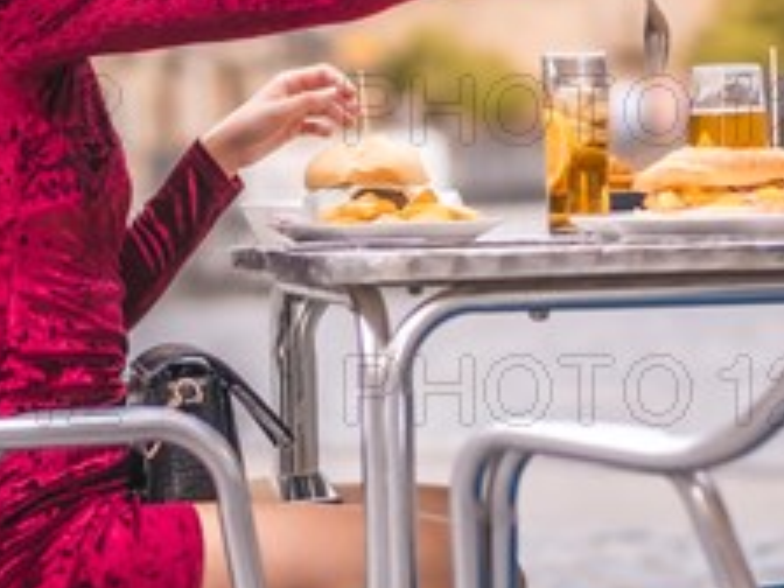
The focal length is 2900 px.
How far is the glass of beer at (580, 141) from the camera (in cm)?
301.6
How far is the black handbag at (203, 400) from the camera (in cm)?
293.6
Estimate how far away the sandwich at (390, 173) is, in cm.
308.2
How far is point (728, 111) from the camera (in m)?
3.146
